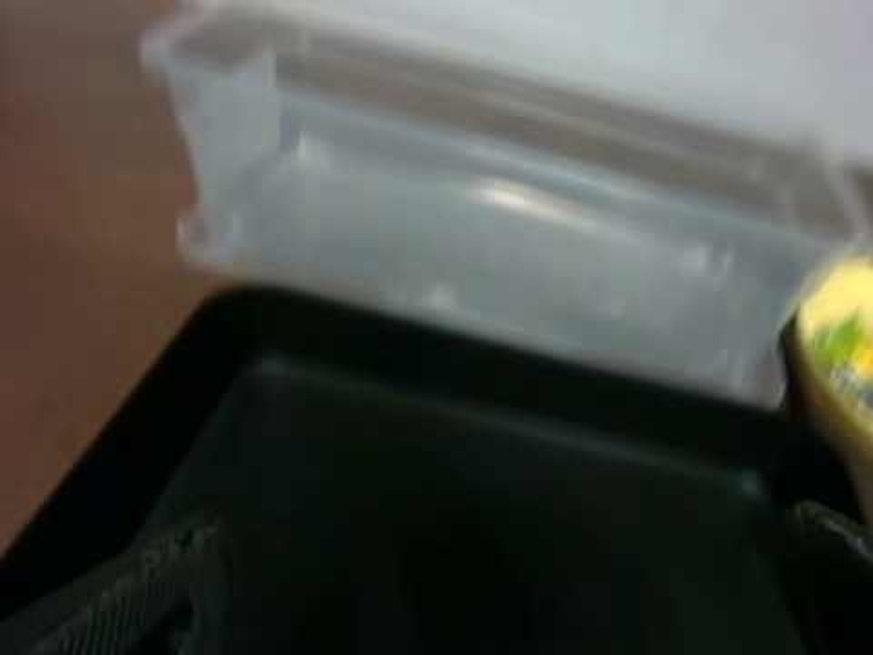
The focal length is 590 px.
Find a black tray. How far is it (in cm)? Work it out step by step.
Position in the image: (362, 484)
Edge pixels: (75, 471), (839, 471)
Size in the image = 839 − 75 = 764 px
Physical size ≈ 28.1 cm
Depth = focal length × physical size ÷ size in the image = 590 × 28.1 ÷ 764 = 21.7 cm
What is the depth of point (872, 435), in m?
0.294
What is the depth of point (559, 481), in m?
0.254
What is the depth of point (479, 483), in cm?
24.6
